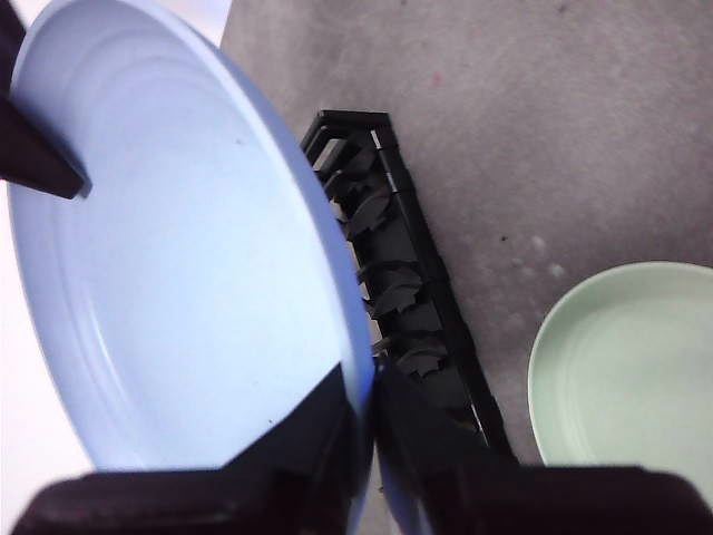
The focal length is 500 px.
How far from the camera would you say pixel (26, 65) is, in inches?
6 inches.
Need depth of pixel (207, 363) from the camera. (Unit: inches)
It's 7 inches away.
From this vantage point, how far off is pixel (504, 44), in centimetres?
I'd estimate 38 centimetres.
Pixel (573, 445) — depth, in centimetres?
36 centimetres or so.
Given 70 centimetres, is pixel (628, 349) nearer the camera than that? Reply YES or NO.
YES
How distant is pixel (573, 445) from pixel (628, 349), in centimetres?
Best guess: 9 centimetres.
